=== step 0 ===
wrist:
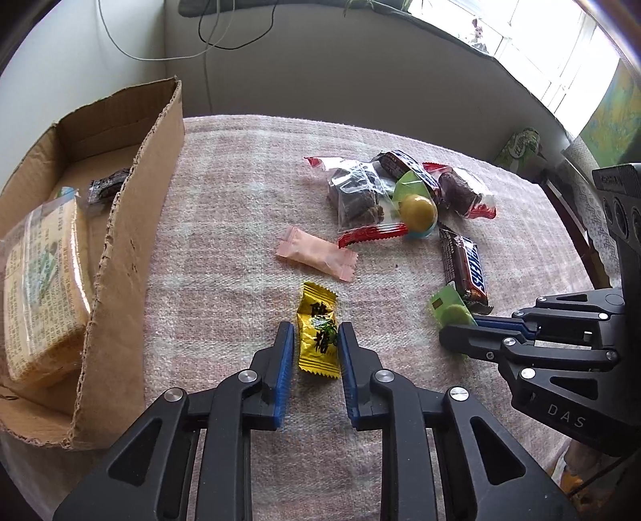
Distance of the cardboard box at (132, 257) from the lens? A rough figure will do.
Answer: ~9 centimetres
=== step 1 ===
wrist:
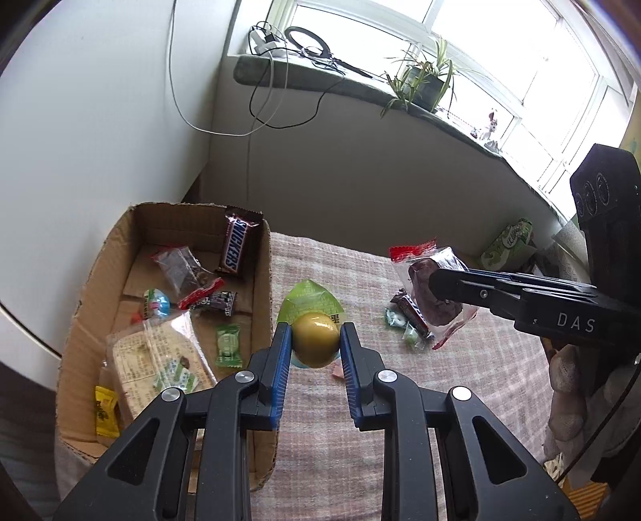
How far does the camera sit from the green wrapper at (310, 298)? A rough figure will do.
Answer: ~13 centimetres
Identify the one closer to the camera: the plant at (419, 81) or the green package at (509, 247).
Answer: The plant
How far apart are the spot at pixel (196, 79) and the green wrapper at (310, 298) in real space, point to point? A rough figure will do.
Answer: ~49 centimetres
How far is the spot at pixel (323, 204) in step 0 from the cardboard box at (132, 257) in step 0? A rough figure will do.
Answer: ~13 centimetres
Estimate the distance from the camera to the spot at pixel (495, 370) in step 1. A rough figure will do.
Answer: ~29 centimetres
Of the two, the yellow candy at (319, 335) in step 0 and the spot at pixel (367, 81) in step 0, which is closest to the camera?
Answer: The yellow candy at (319, 335) in step 0
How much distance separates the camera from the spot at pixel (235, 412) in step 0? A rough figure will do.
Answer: ~6 centimetres
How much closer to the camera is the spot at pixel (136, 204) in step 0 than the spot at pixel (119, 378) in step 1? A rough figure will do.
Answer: 4 centimetres
